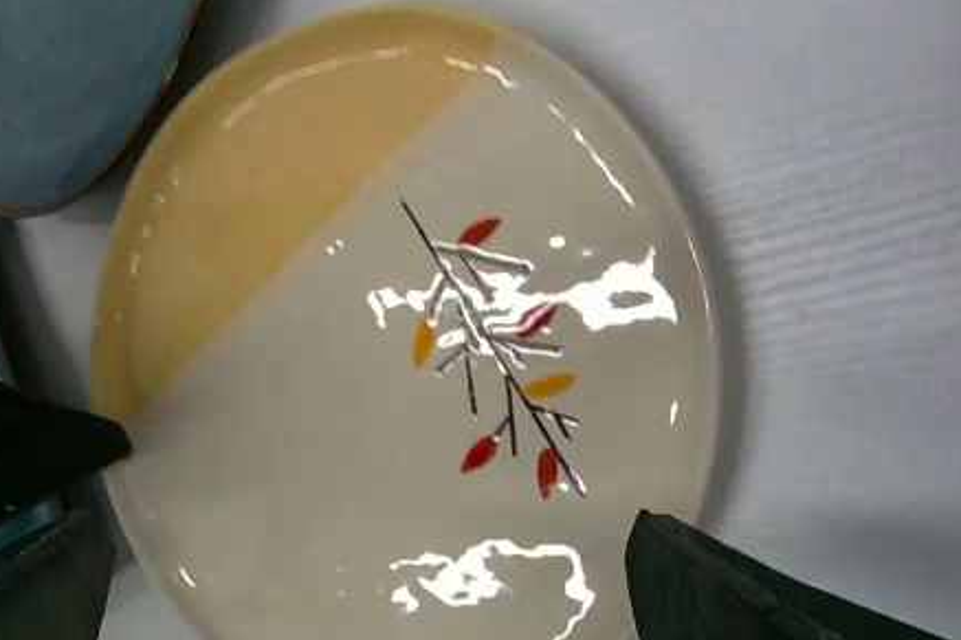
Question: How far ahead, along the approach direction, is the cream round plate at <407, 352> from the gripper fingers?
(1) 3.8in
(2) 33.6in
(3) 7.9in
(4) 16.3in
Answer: 1

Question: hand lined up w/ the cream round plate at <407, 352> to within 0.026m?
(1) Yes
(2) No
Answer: 2

